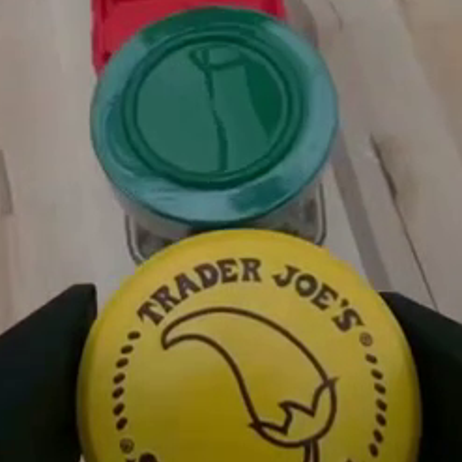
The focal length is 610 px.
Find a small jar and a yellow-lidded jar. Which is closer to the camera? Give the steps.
Small jar: at (214, 103), depth: about 10.5 cm
Yellow-lidded jar: at (251, 401), depth: about 8.1 cm
Comparison: 8.1 < 10.5
Closer: yellow-lidded jar
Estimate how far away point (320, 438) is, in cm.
7.9
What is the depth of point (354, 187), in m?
0.210
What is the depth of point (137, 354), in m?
0.084
